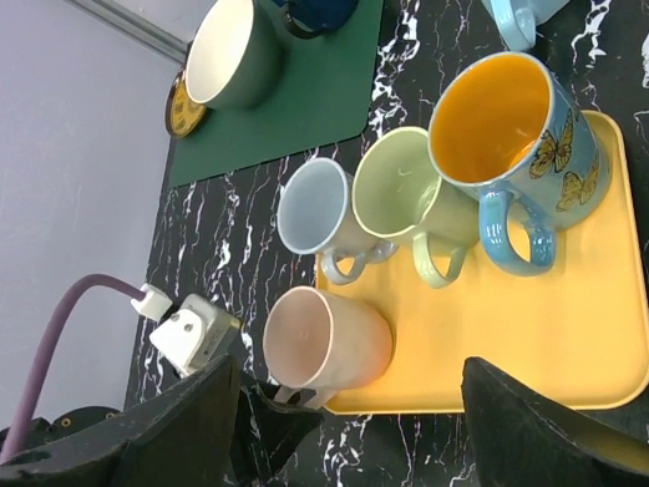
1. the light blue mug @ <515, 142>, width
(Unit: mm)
82
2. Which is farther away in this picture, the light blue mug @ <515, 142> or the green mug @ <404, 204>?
green mug
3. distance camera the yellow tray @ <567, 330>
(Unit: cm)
35.3
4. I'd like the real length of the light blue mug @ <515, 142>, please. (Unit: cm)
13.1
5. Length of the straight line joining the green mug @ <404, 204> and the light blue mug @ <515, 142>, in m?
0.108
